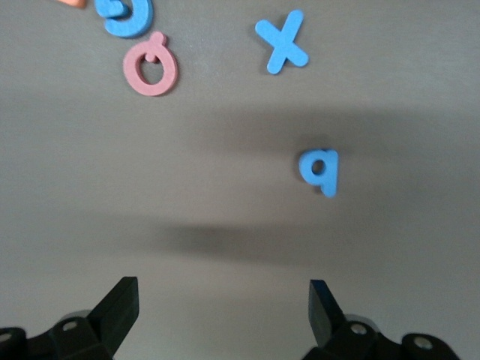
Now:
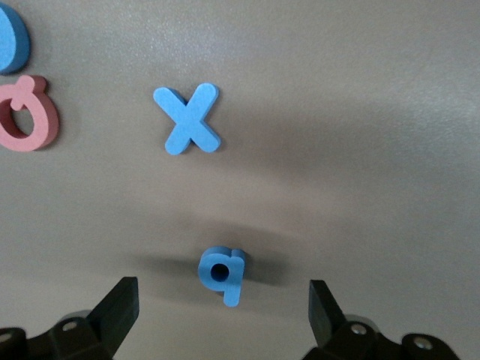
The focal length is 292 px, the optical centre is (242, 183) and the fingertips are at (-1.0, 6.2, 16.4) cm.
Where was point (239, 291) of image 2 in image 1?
[335, 182]
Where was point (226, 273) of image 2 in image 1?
[324, 167]
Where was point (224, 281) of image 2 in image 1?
[322, 175]
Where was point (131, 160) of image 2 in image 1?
[238, 87]
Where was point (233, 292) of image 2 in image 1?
[331, 184]
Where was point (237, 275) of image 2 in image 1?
[333, 168]
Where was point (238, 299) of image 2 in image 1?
[335, 190]
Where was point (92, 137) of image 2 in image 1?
[206, 74]
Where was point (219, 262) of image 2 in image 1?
[317, 158]
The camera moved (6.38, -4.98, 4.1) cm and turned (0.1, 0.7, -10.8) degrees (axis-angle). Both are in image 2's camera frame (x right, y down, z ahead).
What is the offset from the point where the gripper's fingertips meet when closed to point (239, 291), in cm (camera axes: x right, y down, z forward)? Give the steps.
In image 1: (335, 182)
Lens distortion: small
With the camera's turn undone = (335, 182) rotated by (-0.1, -0.7, 10.8) degrees = (330, 200)
Shift in x = 330 - 239 = 91 px
Pixels from centre = 330 - 242 = 88 px
Depth = (focal length * move right - pixels from centre * move ahead) / shift = (292 * 6.38 - 88 * 4.1) / 91 = (1862.96 - 360.8) / 91 = 1502.16 / 91 = 16.5 cm
Right of the camera = (x - centre x) * depth / focal length = (239 - 242) * 16.5 / 292 = -0.2 cm
Down from the camera = (y - centre y) * depth / focal length = (291 - 183) * 16.5 / 292 = 6.1 cm
From the fingertips = (right, down, depth) - fingertips = (-0.2, 6.1, 16.5) - (-1.0, 6.2, 16.4) = (0.8, -0.1, 0.1) cm
Between the fingers? yes
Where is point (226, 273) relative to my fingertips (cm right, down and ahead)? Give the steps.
In image 1: (324, 167)
Lens distortion: small
With the camera's turn undone = (324, 167) rotated by (-0.1, -0.7, 10.8) degrees = (322, 183)
Shift in x = 322 - 226 = 96 px
Pixels from centre = 322 - 242 = 80 px
Depth = (focal length * move right - pixels from centre * move ahead) / shift = (292 * 6.38 - 80 * 4.1) / 96 = (1862.96 - 328) / 96 = 1534.96 / 96 = 16.0 cm
Right of the camera = (x - centre x) * depth / focal length = (226 - 242) * 16.0 / 292 = -0.9 cm
Down from the camera = (y - centre y) * depth / focal length = (273 - 183) * 16.0 / 292 = 4.9 cm
From the fingertips = (right, down, depth) - fingertips = (-0.9, 4.9, 16.0) - (-1.0, 6.2, 16.4) = (0.1, -1.3, -0.4) cm
Between the fingers? maybe
